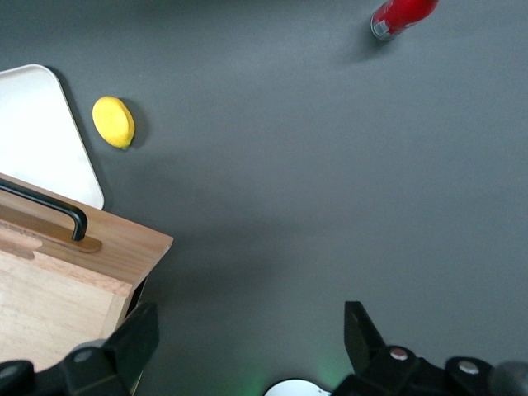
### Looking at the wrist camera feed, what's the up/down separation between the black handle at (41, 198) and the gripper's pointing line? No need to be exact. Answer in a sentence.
Measured in the wrist cam image, the black handle at (41, 198)'s vertical distance from the end effector's aim line is 36 mm up.

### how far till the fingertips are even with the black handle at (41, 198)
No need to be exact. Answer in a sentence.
The black handle at (41, 198) lies ahead of the gripper tips, along the gripper axis, by 140 mm.

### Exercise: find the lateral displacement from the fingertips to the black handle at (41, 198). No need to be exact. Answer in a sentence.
The side-to-side move that centers the gripper on the black handle at (41, 198) is 199 mm to the left.

